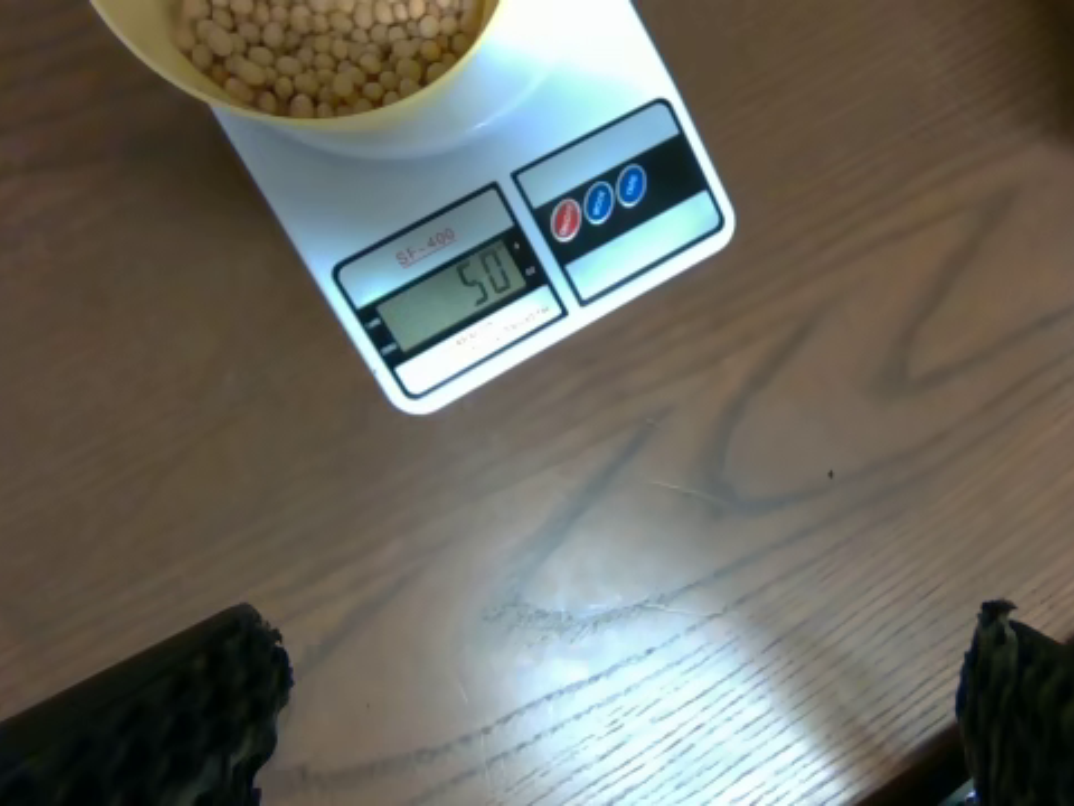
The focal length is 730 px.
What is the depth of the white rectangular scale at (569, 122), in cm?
27.1
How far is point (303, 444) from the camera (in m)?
0.276
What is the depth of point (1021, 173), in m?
0.334
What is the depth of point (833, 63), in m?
0.315
